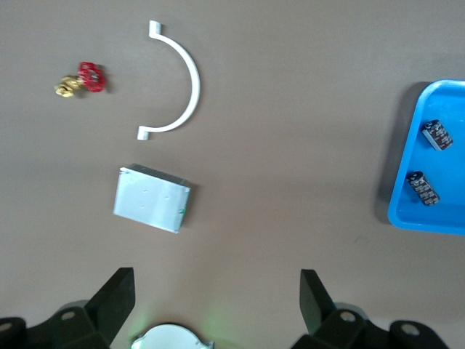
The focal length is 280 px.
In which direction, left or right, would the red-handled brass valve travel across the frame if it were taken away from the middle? left
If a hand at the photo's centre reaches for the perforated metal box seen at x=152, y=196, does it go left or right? left
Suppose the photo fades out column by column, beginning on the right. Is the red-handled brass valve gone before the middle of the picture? no
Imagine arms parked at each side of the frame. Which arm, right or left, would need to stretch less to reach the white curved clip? left
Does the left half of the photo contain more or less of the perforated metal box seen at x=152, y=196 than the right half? more
